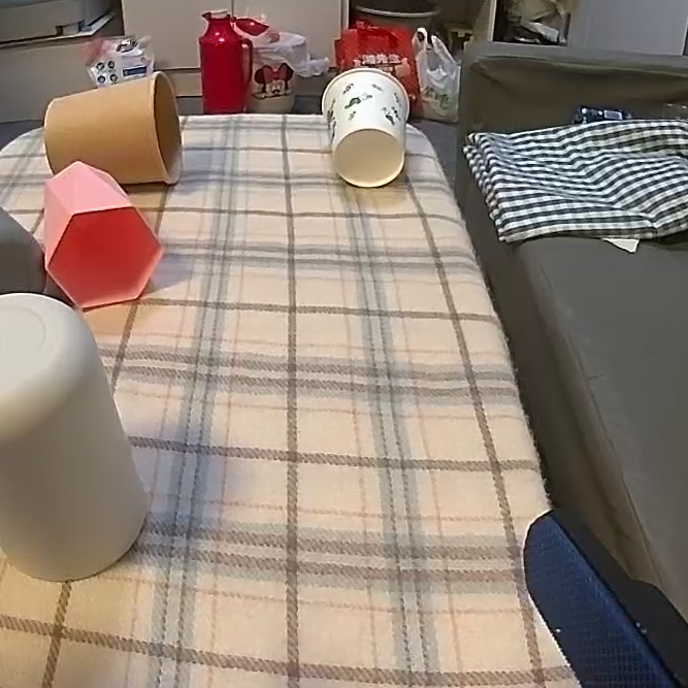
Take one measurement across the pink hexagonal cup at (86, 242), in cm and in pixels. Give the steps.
Actual span ≈ 6.1 cm
Edge pixels: (48, 271), (135, 207)
Span in the image = √((135 - 48)² + (271 - 207)²) = 108 px
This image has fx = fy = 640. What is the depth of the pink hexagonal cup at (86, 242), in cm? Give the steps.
Depth = focal length × actual span / span in the image = 640 × 6.1 / 108 = 36.1 cm
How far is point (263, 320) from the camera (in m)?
0.36
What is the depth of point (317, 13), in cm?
178.7
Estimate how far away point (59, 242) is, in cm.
33.7
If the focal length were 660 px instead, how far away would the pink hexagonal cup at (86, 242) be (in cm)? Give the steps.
Depth = focal length × actual span / span in the image = 660 × 6.1 / 108 = 37.3 cm
